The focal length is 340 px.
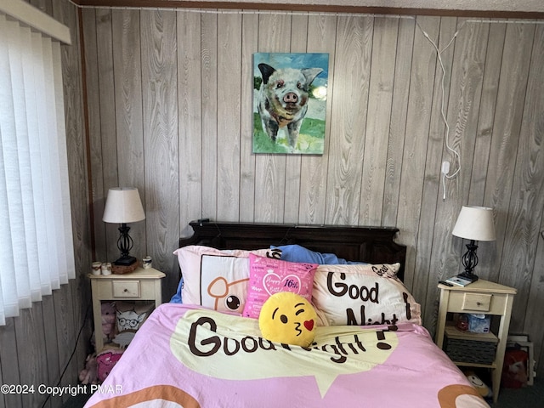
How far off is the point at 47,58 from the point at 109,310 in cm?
158

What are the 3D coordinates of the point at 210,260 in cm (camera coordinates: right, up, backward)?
(-37, -34, -207)

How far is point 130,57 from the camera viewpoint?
7.42ft

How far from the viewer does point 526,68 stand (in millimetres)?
2225

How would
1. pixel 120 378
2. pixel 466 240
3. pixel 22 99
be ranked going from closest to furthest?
1. pixel 120 378
2. pixel 22 99
3. pixel 466 240

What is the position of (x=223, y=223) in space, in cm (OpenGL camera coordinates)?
(-34, -13, -238)

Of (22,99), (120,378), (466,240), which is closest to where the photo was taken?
(120,378)

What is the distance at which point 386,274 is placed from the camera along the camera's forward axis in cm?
206

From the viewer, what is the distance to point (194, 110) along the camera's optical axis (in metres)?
2.31

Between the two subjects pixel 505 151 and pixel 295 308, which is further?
pixel 505 151

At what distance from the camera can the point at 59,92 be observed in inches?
77.3

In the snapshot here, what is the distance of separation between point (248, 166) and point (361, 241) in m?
0.94

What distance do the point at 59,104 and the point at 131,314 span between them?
138cm

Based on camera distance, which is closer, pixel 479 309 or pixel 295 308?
pixel 295 308

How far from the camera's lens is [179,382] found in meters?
1.36

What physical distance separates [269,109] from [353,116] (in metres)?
0.56

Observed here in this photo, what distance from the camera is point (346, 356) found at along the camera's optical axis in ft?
5.23

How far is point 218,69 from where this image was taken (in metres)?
2.26

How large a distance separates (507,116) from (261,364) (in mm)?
2205

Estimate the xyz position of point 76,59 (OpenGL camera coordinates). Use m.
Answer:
(-1.26, 0.93, -2.19)

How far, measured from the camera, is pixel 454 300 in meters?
2.19

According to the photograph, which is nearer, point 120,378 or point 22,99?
point 120,378

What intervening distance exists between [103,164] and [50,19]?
89 centimetres
